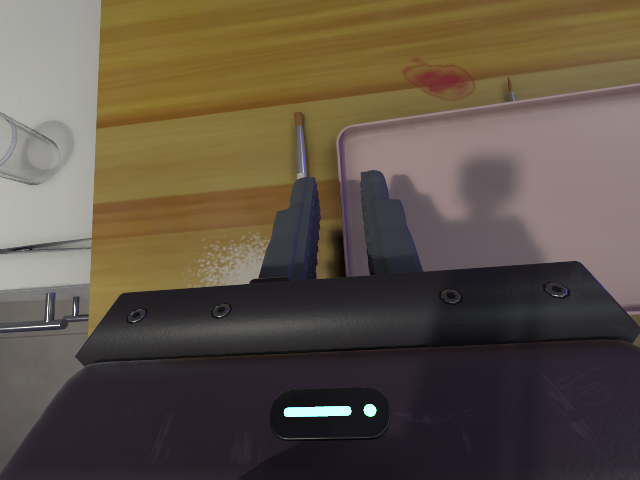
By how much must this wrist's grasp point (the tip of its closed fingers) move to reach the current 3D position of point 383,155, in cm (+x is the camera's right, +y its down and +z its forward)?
(3.3, -3.3, 5.9)

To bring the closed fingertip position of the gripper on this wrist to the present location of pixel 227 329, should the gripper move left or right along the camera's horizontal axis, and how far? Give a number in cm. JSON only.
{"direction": "left", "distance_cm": 2.9}

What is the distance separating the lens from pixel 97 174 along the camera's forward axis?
250mm

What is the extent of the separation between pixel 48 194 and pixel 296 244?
12.54 inches

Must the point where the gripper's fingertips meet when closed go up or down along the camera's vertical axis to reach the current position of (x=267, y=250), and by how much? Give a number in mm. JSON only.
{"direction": "down", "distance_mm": 27}

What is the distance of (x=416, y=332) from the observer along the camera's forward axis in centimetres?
6.4

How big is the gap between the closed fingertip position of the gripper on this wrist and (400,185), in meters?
0.070

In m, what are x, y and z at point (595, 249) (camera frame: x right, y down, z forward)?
(0.159, 0.005, 0.191)

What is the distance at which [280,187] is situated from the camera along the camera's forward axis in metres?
0.232

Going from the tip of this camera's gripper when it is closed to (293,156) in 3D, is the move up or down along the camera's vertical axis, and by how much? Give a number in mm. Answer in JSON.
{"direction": "up", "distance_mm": 36}

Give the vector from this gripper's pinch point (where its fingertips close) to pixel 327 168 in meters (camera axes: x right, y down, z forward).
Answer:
(-0.004, -0.027, 0.068)

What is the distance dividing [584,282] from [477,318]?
0.025 meters

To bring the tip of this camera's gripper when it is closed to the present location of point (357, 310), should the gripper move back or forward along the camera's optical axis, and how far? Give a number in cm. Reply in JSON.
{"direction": "back", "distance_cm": 9.2}

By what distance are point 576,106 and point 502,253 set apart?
0.102 metres

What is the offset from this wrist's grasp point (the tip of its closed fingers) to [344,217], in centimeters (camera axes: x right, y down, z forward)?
(0.6, 0.9, 4.8)

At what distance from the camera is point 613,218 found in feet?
0.630

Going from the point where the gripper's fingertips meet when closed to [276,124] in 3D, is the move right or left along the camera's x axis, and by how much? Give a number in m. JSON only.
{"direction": "left", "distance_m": 0.041}

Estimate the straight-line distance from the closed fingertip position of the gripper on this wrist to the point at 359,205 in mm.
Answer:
60

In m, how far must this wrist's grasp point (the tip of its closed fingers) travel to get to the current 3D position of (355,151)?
0.074

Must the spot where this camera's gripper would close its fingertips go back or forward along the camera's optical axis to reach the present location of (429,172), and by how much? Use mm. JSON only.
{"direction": "forward", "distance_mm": 52}
